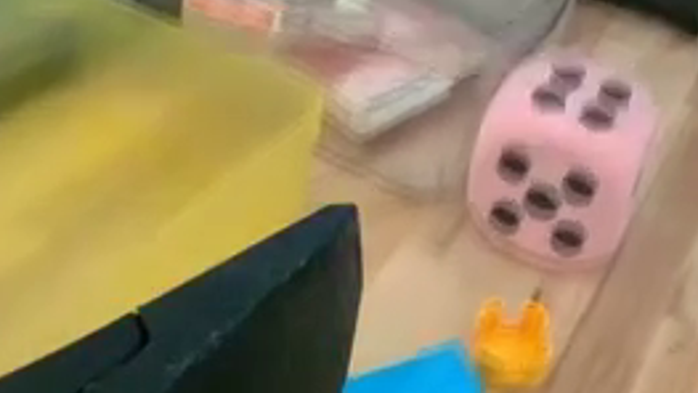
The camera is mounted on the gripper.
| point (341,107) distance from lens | 0.49 meters |
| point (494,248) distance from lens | 0.44 meters |
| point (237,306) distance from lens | 0.08 meters |
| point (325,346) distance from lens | 0.10 meters |
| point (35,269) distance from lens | 0.42 meters |
